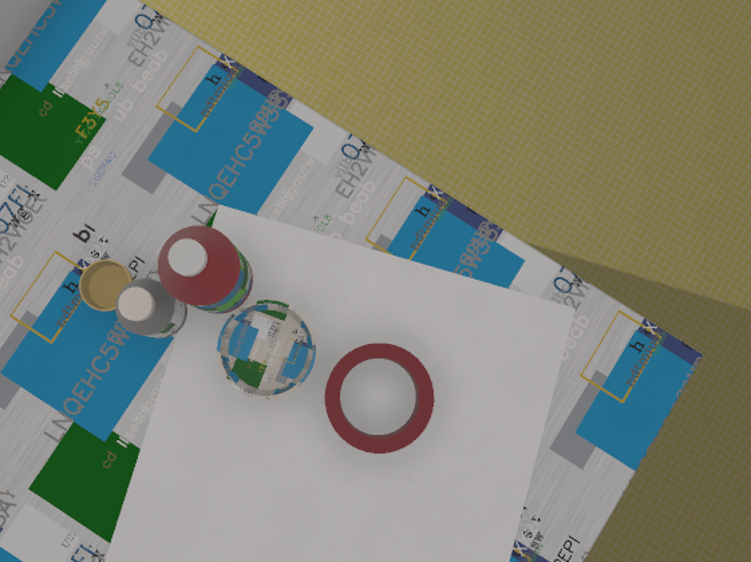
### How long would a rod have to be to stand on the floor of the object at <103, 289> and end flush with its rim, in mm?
22 millimetres

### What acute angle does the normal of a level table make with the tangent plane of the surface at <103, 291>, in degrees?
90°

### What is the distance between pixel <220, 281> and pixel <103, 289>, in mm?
196 millimetres

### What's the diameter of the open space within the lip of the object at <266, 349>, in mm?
91 millimetres

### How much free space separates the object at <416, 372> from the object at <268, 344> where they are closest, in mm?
19 millimetres

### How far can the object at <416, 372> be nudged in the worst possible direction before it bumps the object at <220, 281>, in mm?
113 millimetres

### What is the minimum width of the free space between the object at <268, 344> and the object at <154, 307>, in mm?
40 millimetres

